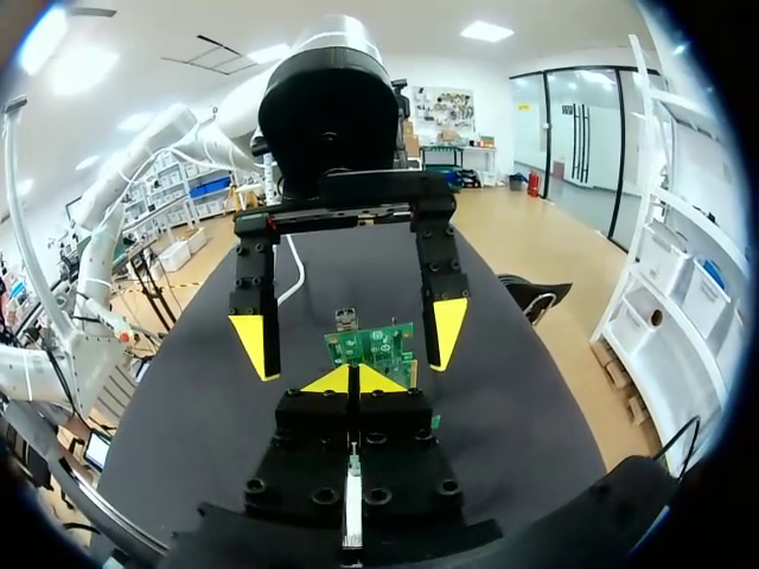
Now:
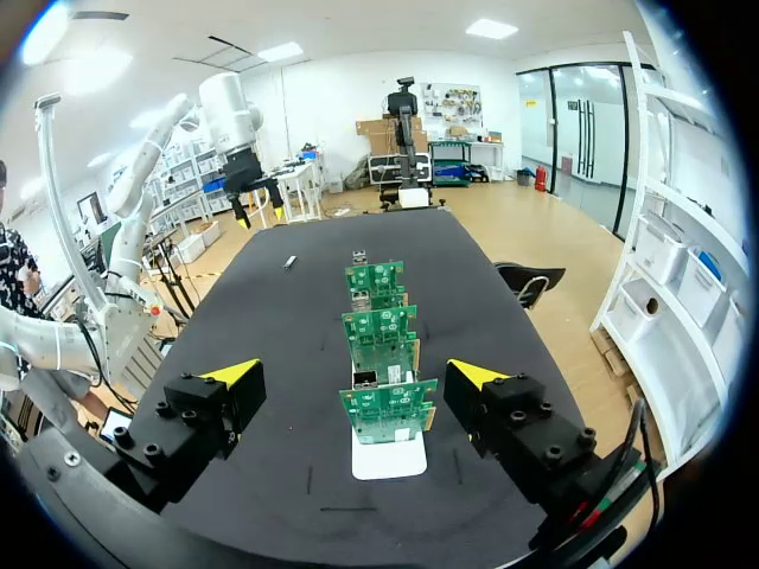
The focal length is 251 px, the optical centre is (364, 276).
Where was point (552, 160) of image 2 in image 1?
[545, 165]
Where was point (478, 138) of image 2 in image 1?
[470, 142]
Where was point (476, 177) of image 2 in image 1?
[468, 182]
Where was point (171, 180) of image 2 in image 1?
[157, 185]
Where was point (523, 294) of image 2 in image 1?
[528, 310]
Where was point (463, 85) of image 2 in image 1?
[455, 89]
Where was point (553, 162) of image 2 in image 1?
[546, 167]
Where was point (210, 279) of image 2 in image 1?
[193, 289]
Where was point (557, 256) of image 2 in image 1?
[554, 264]
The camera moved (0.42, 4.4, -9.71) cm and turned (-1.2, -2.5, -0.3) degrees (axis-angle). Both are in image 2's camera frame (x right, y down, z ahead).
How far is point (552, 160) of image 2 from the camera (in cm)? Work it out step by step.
Same point in image 1: (545, 165)
Lens distortion: too large to triangulate
Estimated depth ≈ 293.2 cm
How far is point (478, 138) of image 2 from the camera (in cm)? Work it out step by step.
Same point in image 1: (470, 142)
Lens distortion: too large to triangulate
Estimated depth ≈ 342.5 cm
